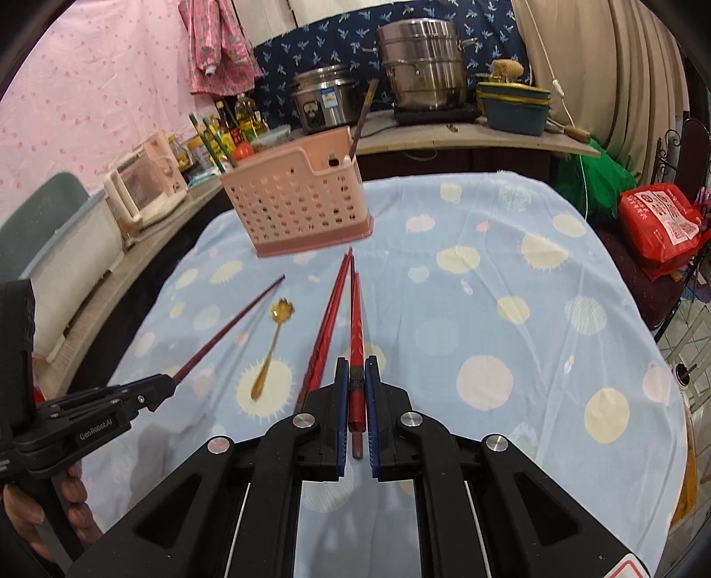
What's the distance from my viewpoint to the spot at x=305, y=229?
36.5 cm.

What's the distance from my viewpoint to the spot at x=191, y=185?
79.1 cm.

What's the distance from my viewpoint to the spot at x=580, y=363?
17.0 cm.

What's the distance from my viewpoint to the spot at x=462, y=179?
39.5 cm.

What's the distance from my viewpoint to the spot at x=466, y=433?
16.9 cm.

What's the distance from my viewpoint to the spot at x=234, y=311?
33.0 cm.

